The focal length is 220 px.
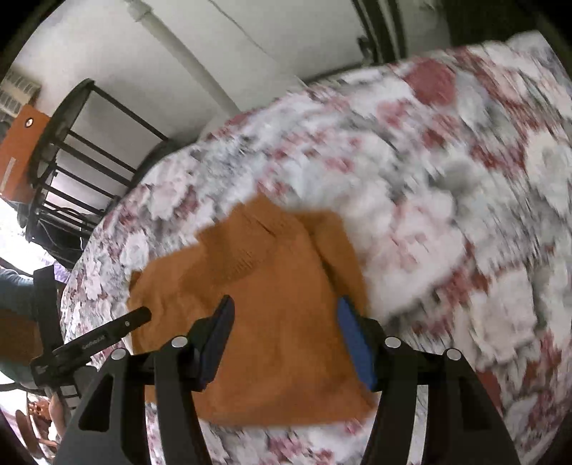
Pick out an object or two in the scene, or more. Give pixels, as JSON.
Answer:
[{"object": "orange box", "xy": [21, 150]}]

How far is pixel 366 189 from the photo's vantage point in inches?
6.18

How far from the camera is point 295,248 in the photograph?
0.160 m

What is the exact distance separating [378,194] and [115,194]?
3.666 feet

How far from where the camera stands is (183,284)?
210 mm

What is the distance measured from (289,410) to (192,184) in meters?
0.279

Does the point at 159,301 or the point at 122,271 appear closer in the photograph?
the point at 159,301

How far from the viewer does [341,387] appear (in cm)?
12.1

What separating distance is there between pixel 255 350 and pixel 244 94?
651 mm

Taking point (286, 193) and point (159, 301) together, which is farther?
point (159, 301)

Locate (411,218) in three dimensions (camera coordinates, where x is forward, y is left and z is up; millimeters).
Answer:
(148, -94, 18)

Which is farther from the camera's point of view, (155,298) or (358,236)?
(155,298)

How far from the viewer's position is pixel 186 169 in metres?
0.279

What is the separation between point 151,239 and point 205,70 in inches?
14.23

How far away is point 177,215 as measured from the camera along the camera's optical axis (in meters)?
0.268

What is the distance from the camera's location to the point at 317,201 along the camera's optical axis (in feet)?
0.556

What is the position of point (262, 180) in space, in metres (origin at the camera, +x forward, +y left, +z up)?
(0.188, 0.023, 0.055)

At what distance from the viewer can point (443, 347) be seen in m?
0.108
